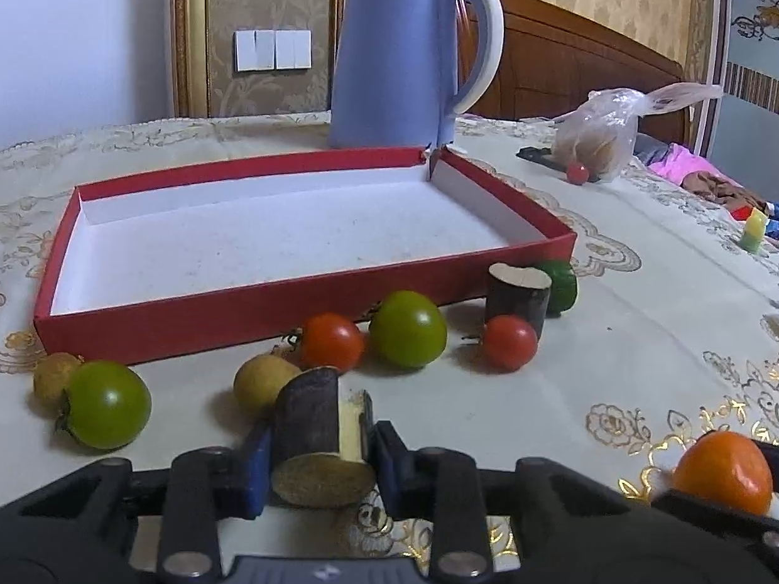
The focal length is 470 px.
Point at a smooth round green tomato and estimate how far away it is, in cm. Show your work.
Pixel: (407, 325)
Endpoints: (377, 311), (443, 350)
Size in pixels = √((443 − 377)² + (350 − 311)²) = 77 px
True size ≈ 3.5 cm
Distance from the camera = focal length × true size ÷ size in pixels = 470 × 3.5 ÷ 77 = 21.4 cm
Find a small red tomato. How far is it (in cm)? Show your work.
Pixel: (330, 340)
Endpoints: (300, 338), (365, 347)
Size in pixels = √((365 − 300)² + (347 − 338)²) = 66 px
True size ≈ 2.9 cm
Distance from the camera = focal length × true size ÷ size in pixels = 470 × 2.9 ÷ 66 = 20.7 cm
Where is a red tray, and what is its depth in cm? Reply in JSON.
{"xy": [183, 260], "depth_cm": 29.0}
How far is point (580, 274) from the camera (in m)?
0.300
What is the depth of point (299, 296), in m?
0.217
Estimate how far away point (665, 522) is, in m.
0.059
